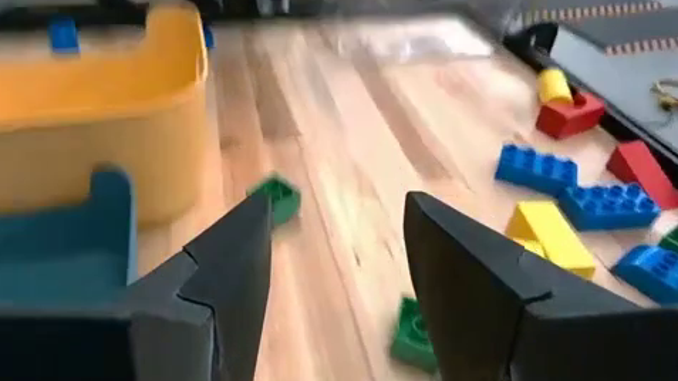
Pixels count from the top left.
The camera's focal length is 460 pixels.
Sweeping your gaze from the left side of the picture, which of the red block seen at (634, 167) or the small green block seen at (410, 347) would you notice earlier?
The small green block.
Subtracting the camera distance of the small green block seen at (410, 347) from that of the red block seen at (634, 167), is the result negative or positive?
Positive.
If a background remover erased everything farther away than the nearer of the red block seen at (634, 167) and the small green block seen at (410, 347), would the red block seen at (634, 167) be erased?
Yes.
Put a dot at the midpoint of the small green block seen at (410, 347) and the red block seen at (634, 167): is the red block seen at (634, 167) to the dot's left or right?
Right.
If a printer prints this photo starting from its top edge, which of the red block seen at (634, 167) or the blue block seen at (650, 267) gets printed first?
The red block.
